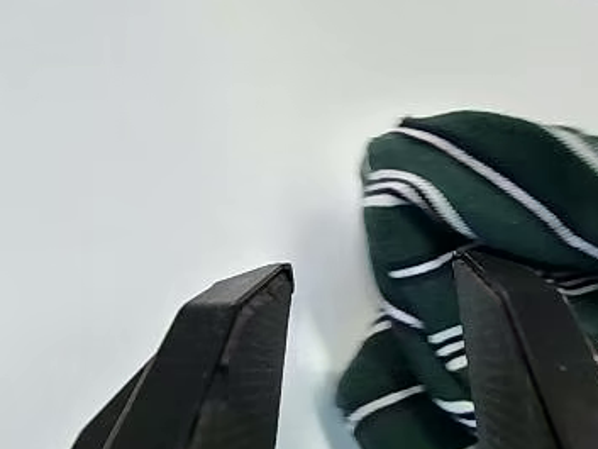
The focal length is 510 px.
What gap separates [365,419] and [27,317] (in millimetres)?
82

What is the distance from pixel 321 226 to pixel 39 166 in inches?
3.00

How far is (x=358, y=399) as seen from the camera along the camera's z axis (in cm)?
12.7

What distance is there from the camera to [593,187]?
0.130 m

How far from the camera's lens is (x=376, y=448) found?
0.401 feet

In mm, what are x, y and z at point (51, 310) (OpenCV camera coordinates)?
(-56, 20, 118)

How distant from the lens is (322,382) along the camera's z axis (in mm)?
130

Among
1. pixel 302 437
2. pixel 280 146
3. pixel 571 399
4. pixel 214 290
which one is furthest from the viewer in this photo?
pixel 280 146

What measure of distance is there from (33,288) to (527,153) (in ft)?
0.410

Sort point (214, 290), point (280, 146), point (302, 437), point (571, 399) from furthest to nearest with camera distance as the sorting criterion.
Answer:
point (280, 146), point (302, 437), point (214, 290), point (571, 399)

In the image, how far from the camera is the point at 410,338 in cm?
13.0

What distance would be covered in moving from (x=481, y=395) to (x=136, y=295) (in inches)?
3.42

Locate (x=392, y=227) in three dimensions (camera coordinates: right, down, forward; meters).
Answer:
(0.025, 0.001, 0.138)

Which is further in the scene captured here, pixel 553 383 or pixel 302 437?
pixel 302 437

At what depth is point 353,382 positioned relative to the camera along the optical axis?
0.129 metres

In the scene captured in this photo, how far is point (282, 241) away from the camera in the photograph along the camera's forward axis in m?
0.148

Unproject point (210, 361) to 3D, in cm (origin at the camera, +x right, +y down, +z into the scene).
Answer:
(-1.1, 1.7, 6.4)

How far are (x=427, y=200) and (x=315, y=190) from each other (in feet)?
0.129

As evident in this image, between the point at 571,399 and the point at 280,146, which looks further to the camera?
the point at 280,146

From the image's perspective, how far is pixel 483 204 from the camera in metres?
0.133

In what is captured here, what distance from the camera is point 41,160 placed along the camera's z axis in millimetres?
134

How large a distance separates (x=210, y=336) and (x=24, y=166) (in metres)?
0.090
